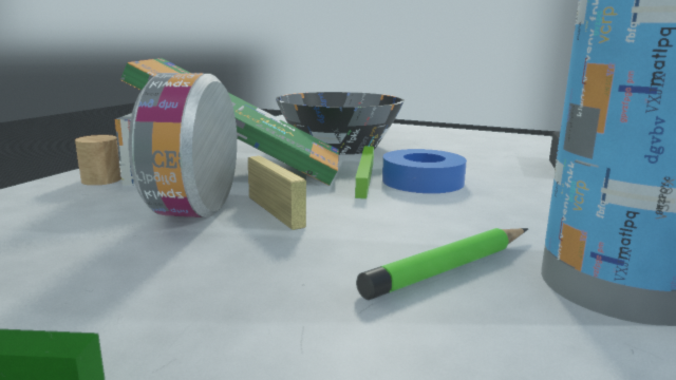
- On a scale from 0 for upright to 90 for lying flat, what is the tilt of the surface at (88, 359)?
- 0°
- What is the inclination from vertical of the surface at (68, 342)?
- 90°
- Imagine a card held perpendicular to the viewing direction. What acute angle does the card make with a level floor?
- 73°
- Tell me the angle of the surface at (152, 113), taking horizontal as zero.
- 56°
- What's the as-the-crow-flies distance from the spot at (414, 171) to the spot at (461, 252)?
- 12.7 cm
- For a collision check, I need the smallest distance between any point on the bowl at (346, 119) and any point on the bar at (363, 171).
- 2.0 cm
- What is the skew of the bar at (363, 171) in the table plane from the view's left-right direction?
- 84°
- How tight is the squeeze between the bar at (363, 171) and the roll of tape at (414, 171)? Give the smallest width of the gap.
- 0.9 cm
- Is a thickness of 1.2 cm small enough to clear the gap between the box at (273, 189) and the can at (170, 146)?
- No
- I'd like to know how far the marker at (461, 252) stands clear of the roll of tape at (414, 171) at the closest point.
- 8.9 cm
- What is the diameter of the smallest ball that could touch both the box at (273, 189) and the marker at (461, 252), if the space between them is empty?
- 7.8 cm
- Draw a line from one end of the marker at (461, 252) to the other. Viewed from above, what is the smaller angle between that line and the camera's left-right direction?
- 37°
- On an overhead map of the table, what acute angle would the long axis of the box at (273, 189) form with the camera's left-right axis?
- 60°
